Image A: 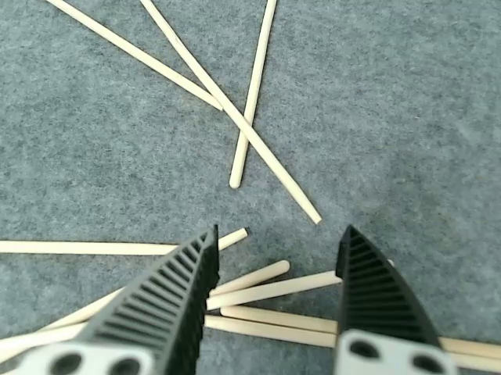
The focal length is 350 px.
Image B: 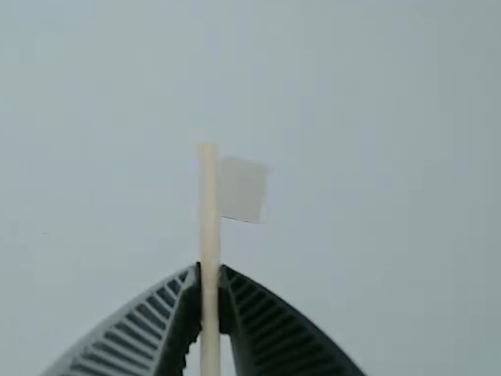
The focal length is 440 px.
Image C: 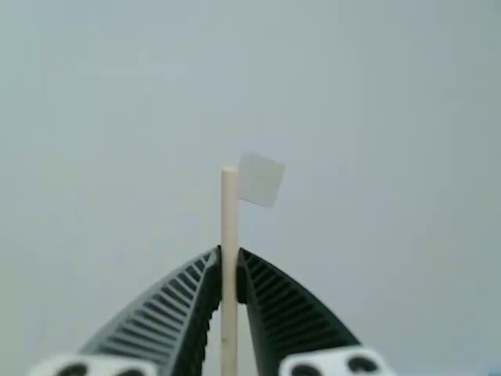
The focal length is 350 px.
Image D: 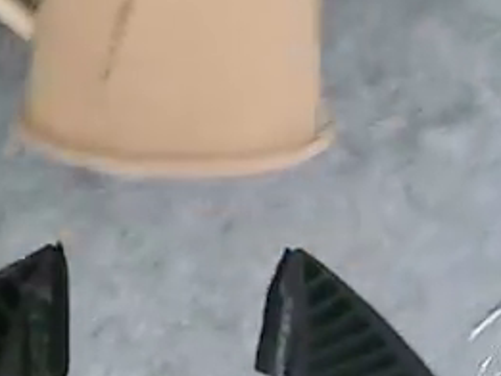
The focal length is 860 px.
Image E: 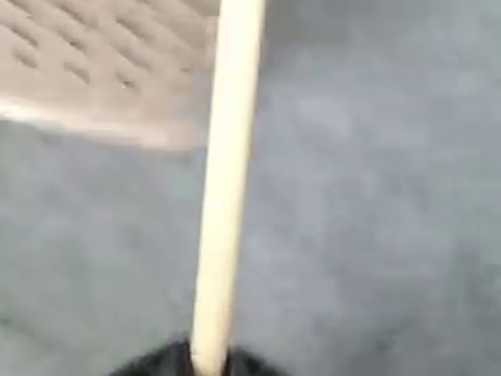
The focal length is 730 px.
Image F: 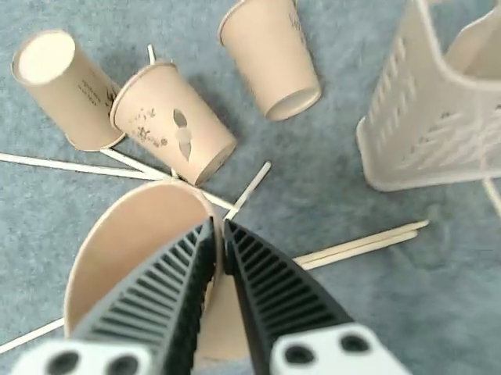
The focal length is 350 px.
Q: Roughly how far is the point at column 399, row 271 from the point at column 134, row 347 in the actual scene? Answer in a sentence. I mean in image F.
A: A straight line from the point at column 399, row 271 to the point at column 134, row 347 would be 10.0 in long.
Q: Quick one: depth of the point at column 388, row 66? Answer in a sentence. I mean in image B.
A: By my estimate, the point at column 388, row 66 is 16.7 in from the camera.
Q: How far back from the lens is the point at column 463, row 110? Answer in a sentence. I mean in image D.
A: The point at column 463, row 110 appears at a camera distance of 11.9 in.
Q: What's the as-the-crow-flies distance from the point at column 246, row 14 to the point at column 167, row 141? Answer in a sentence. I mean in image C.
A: A straight line from the point at column 246, row 14 to the point at column 167, row 141 would be 6.3 in long.
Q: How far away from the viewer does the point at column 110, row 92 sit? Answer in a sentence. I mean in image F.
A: The point at column 110, row 92 has a depth from the camera of 12.1 in.
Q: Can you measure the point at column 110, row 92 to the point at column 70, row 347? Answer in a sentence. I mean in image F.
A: From the point at column 110, row 92 to the point at column 70, row 347 it is 10.8 in.
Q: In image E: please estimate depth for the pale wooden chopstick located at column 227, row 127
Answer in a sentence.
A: The estimated depth of the pale wooden chopstick located at column 227, row 127 from the camera is 4.4 in.
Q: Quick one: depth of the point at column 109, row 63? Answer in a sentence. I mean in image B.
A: The photo places the point at column 109, row 63 at a depth of 13.6 in.
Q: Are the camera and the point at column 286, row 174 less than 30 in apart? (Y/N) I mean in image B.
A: Y
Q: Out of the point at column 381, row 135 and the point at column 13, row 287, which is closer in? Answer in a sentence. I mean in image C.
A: Of the point at column 381, row 135 and the point at column 13, row 287, the shallower in depth is the point at column 13, row 287.
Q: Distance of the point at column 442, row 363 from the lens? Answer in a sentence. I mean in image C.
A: The distance between the lens and the point at column 442, row 363 is 20.1 in.
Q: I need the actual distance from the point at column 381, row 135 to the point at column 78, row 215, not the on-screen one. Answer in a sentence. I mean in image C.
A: As the crow flies, the point at column 381, row 135 to the point at column 78, row 215 is 13.9 in.
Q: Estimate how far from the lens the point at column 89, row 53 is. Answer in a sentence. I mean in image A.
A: The camera sees the point at column 89, row 53 at a depth of 8.2 in.
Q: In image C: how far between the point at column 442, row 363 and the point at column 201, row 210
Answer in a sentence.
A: Taking depth into account, the point at column 442, row 363 and the point at column 201, row 210 are 16.6 in apart.
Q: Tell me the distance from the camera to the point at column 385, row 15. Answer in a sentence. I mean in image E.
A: The distance between the lens and the point at column 385, row 15 is 11.3 in.
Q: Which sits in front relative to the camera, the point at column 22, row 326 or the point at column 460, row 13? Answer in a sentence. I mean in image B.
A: Of the point at column 22, row 326 and the point at column 460, row 13, the shallower in depth is the point at column 22, row 326.
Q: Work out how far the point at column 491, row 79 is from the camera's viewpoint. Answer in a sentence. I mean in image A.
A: The z-distance from the camera to the point at column 491, row 79 is 8.2 in.
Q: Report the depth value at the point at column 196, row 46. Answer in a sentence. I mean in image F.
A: The camera is separated from the point at column 196, row 46 by 14.3 in.
